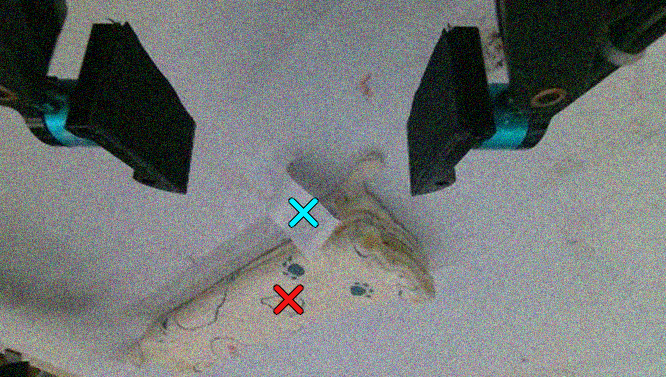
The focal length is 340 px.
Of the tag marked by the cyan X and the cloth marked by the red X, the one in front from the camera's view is the tag.
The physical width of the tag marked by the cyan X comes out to 40 millimeters.
